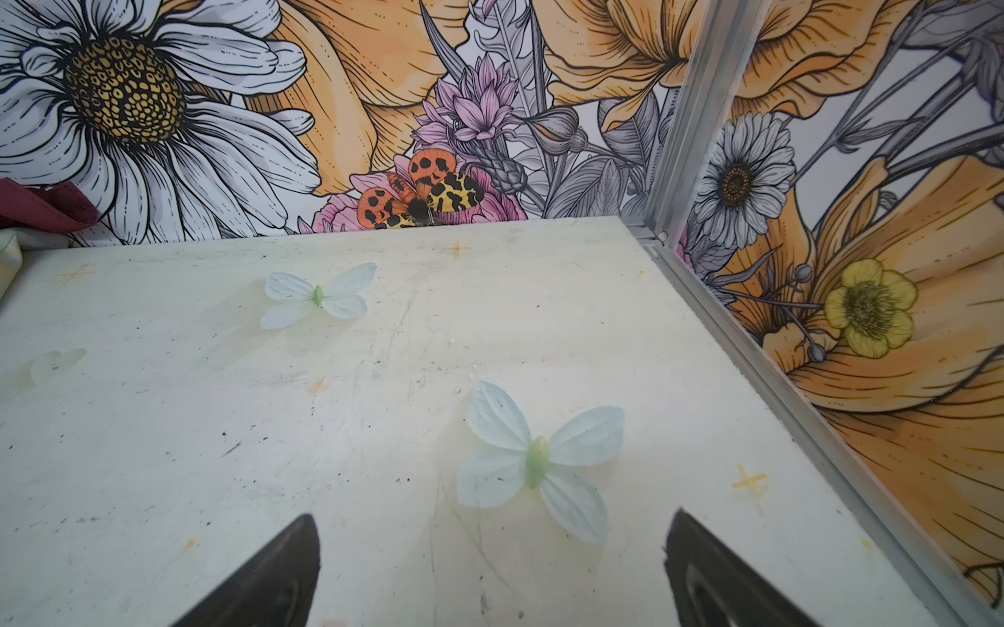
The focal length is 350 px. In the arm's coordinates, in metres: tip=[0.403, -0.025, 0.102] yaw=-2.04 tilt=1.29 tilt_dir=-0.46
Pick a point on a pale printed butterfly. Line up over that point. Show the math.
Pale printed butterfly: at (537, 461)
Going straight down, the gripper lands at: (489, 617)
Offset right in the image: about 0.029 m
Offset up in the image: about 0.071 m
Image right, in the arm's axes = (cos(yaw), sin(yaw)) = (cos(-2.04), sin(-2.04)) = (-0.452, -0.892)
Image up, in the arm's axes = (-sin(yaw), cos(yaw)) = (0.892, -0.452)
Move = offset right * image right + offset up * image up = 0.029 * (-0.452, -0.892) + 0.071 * (0.892, -0.452) = (0.050, -0.058) m
Target = tip + move = (0.403, -0.025) + (0.050, -0.058) = (0.453, -0.083) m
Length of the move = sqrt(0.050^2 + (-0.058)^2) = 0.077 m
Lined up before the move (within 0.02 m)? 0.077 >= 0.02, so no
